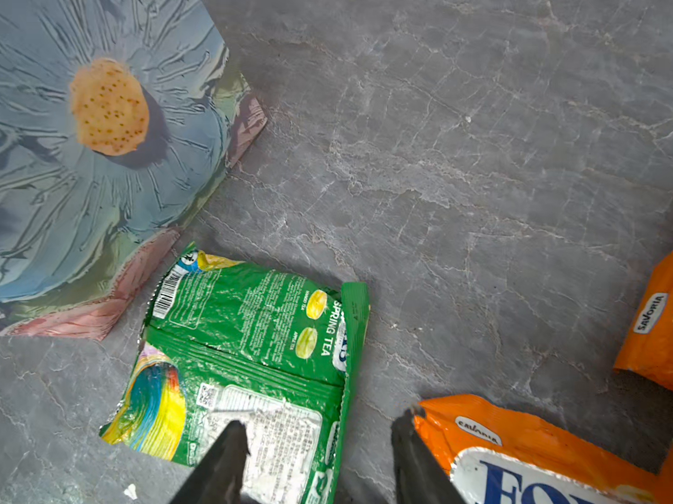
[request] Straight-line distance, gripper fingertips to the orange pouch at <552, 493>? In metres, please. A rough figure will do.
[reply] 0.13
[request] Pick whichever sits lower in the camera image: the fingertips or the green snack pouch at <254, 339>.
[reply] the fingertips
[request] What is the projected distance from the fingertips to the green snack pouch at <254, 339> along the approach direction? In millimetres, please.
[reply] 86
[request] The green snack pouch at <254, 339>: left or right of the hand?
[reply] left
